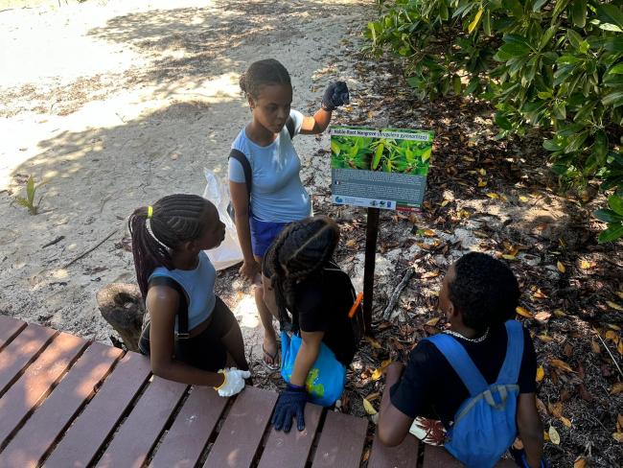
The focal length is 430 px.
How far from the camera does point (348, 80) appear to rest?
671 centimetres

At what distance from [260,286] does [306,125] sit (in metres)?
1.10

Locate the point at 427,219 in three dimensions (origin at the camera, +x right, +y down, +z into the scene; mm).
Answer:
(1106, -141, 4125)

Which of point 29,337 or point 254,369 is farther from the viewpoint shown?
point 254,369

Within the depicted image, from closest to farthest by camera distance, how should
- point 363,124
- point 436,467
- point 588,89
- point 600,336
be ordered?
point 436,467 < point 588,89 < point 600,336 < point 363,124

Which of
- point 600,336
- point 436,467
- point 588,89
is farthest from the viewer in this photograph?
point 600,336

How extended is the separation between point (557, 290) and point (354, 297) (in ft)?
6.75

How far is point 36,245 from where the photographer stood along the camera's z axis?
167 inches

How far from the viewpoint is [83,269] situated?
3961mm

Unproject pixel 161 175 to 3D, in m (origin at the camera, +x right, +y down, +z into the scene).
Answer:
(-1.77, -0.68, 5.12)

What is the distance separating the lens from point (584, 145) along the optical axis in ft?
9.24

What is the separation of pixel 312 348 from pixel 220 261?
6.58 feet

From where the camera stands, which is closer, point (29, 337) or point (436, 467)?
point (436, 467)

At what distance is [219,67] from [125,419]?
6.67m

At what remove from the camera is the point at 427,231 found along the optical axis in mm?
3973

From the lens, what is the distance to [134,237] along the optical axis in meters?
1.95

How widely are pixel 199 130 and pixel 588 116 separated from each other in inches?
185

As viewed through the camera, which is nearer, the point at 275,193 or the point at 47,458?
the point at 47,458

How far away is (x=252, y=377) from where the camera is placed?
9.89ft

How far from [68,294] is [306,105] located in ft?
13.1

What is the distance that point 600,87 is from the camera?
232 cm

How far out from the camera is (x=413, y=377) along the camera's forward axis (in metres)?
1.55

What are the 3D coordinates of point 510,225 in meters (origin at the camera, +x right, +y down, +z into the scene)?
(1.79, -0.07, 3.92)
